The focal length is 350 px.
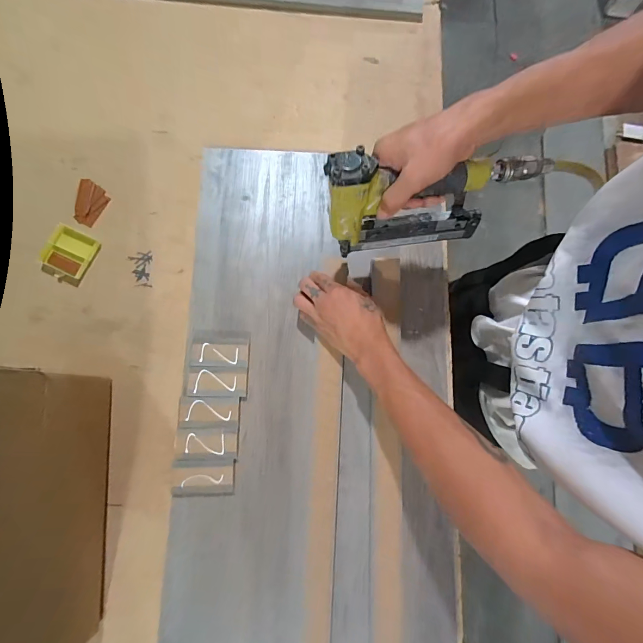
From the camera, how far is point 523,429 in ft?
1.12

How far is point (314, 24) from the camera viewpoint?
1.971 feet

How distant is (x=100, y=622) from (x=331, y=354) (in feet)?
1.41

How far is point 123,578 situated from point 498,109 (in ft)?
2.21

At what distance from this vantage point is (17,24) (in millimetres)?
586

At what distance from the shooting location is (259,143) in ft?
1.82

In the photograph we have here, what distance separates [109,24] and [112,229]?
1.220 feet

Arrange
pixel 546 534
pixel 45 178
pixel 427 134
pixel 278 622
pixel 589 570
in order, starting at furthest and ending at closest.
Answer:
pixel 45 178 → pixel 278 622 → pixel 427 134 → pixel 546 534 → pixel 589 570

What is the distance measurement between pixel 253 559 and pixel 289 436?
0.15m

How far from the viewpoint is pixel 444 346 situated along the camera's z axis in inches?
19.75

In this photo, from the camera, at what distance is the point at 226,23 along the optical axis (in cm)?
58.5

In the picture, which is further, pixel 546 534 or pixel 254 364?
pixel 254 364

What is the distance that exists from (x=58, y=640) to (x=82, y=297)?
0.40 meters

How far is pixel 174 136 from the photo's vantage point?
546 mm

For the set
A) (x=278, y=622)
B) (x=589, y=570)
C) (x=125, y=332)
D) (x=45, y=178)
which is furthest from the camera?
(x=45, y=178)

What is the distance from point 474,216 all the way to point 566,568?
0.36 m

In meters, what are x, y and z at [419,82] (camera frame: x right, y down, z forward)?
(0.168, -0.411, 0.595)

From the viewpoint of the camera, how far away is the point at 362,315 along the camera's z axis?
16.60 inches

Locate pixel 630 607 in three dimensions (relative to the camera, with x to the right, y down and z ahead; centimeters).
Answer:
(17.6, 16.3, 19.8)

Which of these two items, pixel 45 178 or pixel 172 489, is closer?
pixel 172 489

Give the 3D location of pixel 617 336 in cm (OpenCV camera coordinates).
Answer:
(23.3, 1.2, 27.2)

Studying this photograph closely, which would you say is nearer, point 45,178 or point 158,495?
point 158,495

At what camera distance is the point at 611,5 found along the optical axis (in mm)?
1805
